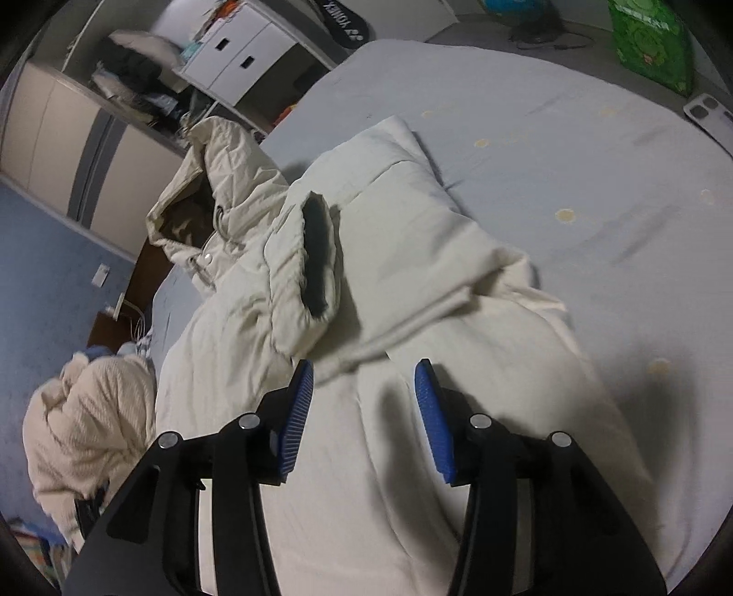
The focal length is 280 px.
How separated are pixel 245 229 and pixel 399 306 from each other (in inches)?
11.55

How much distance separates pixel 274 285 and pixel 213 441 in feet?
0.38

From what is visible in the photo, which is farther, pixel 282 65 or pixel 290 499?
pixel 282 65

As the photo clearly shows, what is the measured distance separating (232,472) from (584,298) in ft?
0.57

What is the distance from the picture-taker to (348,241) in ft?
0.61

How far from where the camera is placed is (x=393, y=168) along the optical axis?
0.19 meters

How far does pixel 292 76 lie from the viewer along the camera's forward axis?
140.6 cm

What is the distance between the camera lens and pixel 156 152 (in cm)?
109.5

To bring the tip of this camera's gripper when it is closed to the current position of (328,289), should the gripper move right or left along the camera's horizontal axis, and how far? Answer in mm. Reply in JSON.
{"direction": "left", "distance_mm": 22}

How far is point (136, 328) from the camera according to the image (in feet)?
4.15

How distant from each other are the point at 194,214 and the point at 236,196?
6.97 inches

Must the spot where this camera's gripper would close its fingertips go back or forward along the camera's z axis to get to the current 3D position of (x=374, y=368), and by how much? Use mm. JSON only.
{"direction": "forward", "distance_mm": 37}

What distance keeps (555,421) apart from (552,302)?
0.07 metres

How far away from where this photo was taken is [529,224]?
0.520ft

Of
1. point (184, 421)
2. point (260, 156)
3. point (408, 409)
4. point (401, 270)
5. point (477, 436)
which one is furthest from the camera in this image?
point (260, 156)

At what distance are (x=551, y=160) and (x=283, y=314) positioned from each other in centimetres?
21.9

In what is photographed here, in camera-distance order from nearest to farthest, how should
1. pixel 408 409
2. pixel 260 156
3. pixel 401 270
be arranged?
pixel 408 409 < pixel 401 270 < pixel 260 156

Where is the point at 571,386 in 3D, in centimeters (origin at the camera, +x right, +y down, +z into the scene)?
(7.7, 3.3, 8.2)

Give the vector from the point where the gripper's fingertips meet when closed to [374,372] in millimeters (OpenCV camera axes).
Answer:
(5, 7, 35)

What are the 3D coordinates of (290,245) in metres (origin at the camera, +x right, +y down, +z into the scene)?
(-0.046, -0.033, 0.171)

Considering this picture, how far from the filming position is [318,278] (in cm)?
17.0

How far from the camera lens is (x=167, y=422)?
29.8 centimetres

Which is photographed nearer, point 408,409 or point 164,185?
point 408,409

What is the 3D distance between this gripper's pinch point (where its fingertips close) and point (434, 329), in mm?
43

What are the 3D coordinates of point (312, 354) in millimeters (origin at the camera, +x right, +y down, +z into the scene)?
(-34, 36, 181)

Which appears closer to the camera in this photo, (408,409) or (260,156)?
(408,409)

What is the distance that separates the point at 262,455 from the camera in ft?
0.22
